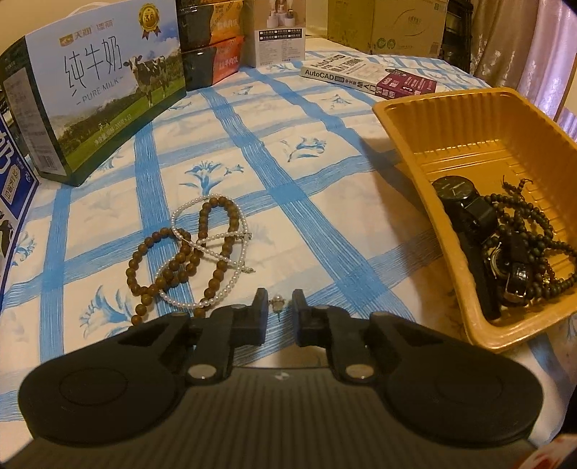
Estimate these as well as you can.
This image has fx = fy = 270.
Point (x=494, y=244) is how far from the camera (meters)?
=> roughly 0.169 m
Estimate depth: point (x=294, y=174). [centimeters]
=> roughly 25.7 cm
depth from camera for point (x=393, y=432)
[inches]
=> roughly 1.5 in
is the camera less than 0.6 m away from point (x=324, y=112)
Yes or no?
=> yes
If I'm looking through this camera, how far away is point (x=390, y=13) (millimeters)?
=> roughly 591 mm
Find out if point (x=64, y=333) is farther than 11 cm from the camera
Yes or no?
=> yes
